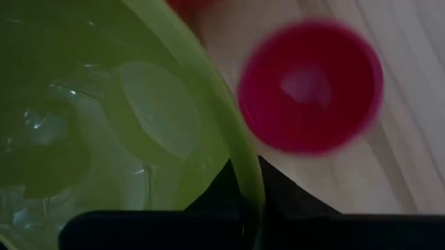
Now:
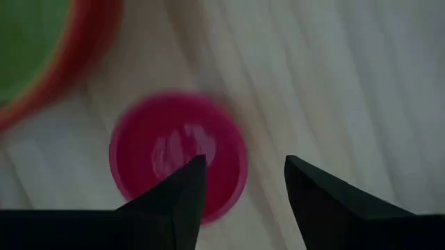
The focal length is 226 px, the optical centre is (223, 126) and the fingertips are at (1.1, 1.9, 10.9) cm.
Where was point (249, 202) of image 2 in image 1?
[369, 150]
